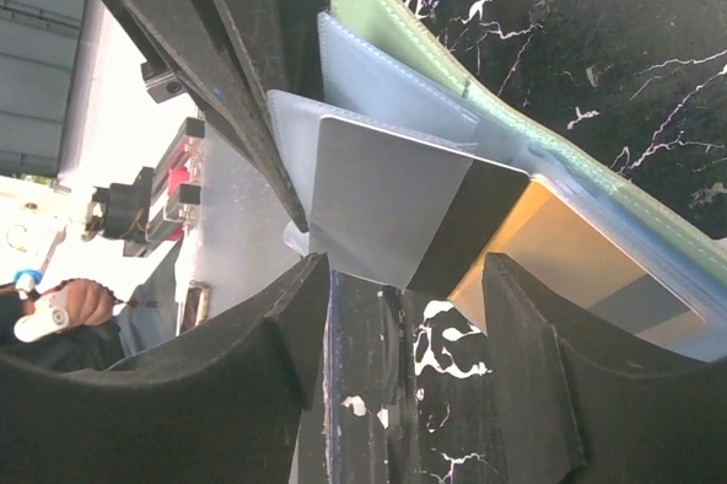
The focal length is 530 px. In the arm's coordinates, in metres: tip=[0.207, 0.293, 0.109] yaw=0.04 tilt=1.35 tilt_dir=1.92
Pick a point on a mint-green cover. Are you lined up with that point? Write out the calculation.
Mint-green cover: pixel (370, 10)
Where the gripper would land, going straight down: (463, 270)
Error right in the image ≈ 0.011 m (measured in the arm's xy plane; from this camera angle, the point appears left of the landing spot)
Error up in the image ≈ 0.069 m
Image right, in the arm's axes = (cos(yaw), sin(yaw)) = (cos(0.04), sin(0.04)) = (0.999, 0.040)
Image up, in the arm's axes = (-sin(yaw), cos(yaw)) = (-0.040, 0.999)
Move = error right · image right + error up · image up = 0.011 · (0.999, 0.040) + 0.069 · (-0.040, 0.999) = (0.008, 0.069) m
Target = tip + move = (0.207, 0.293) + (0.008, 0.069) = (0.215, 0.362) m
Distance to move = √(0.008² + 0.069²) = 0.069 m
Lined up (within 0.02 m)? 0.069 ≥ 0.02, so no
